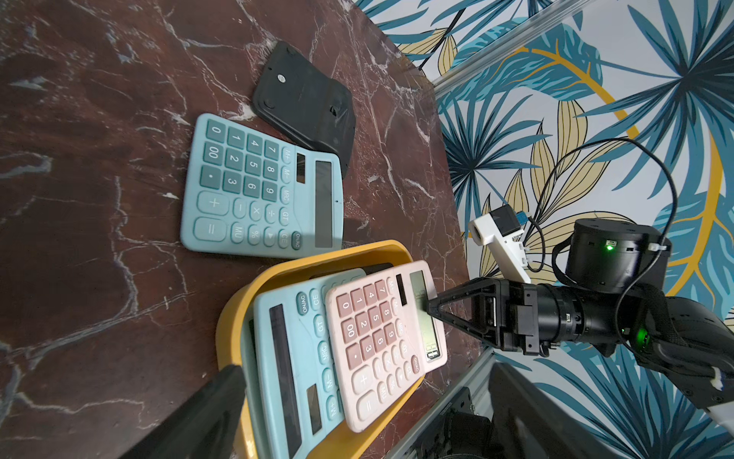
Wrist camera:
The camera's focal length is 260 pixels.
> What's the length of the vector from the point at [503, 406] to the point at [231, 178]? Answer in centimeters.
Looks like 25 cm.
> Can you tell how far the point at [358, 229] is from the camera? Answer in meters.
0.38 m, roughly.
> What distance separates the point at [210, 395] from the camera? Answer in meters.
Around 0.08 m.
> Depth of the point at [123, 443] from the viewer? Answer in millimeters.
Looks like 164 mm.
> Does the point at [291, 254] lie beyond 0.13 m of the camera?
yes
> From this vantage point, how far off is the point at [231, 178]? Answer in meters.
Somewhere near 0.23 m.
